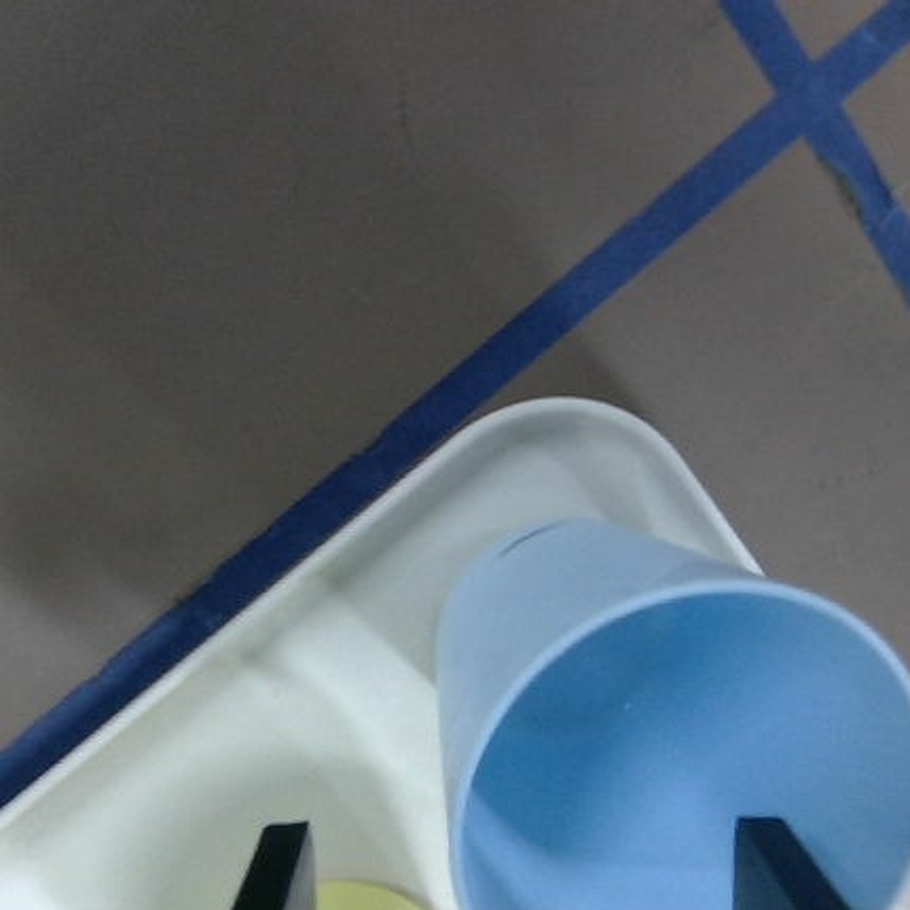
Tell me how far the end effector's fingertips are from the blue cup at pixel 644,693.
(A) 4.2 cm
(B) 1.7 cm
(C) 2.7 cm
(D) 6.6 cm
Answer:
D
